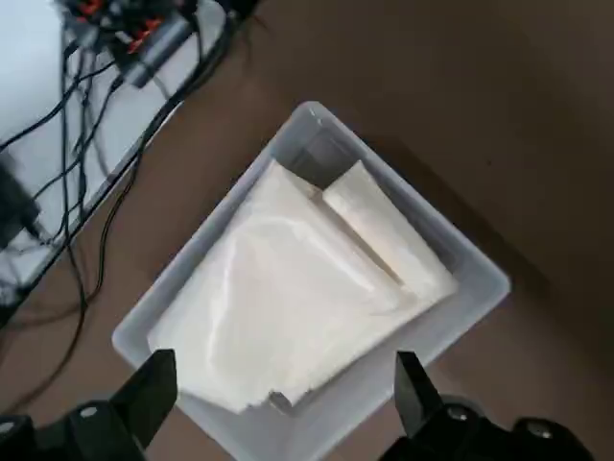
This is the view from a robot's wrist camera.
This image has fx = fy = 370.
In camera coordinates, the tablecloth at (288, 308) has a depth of 39 centimetres.
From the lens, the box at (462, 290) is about 38 centimetres away.
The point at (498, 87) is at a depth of 38 centimetres.
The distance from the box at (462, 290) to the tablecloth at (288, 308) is 18 centimetres.
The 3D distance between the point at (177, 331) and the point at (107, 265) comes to 17 centimetres.
